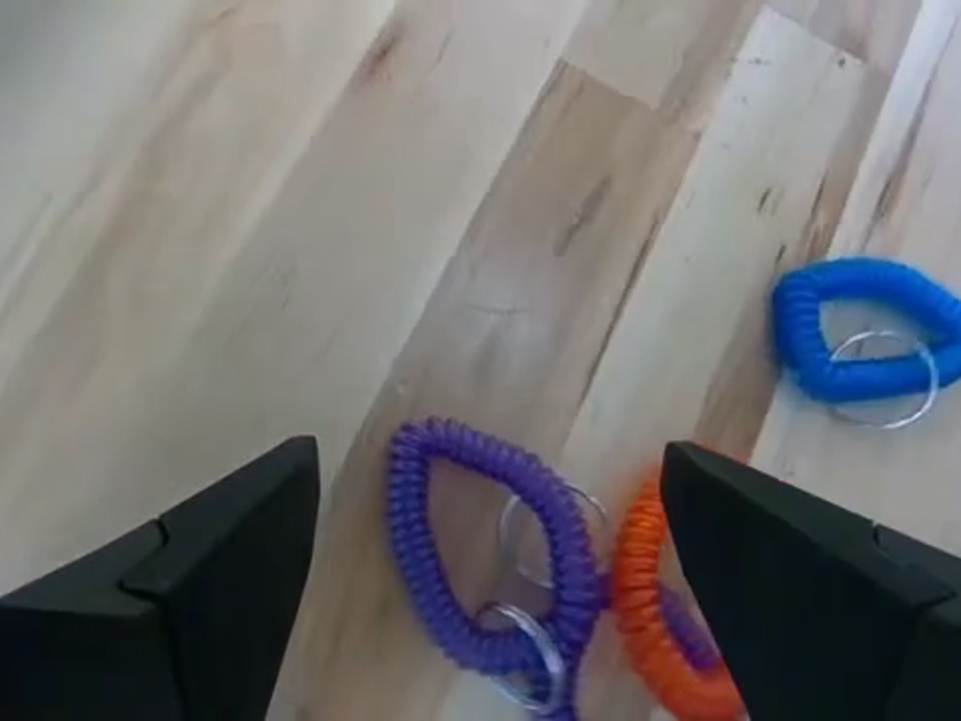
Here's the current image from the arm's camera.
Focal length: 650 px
### From the camera's view, is it untrue that the purple coil at x=491, y=651 is not to the right of the orange coil at x=691, y=687?
(A) no (B) yes
(A)

### In the picture, if the blue coil at x=851, y=279 slid a little to the right, would the sideways gap between the blue coil at x=851, y=279 and the orange coil at x=691, y=687 widen?
(A) yes (B) no
(A)

### To avoid crossing, the arm entering from the image's left edge should take which object, the blue coil at x=851, y=279 or the purple coil at x=491, y=651?
(A) the blue coil (B) the purple coil
(B)

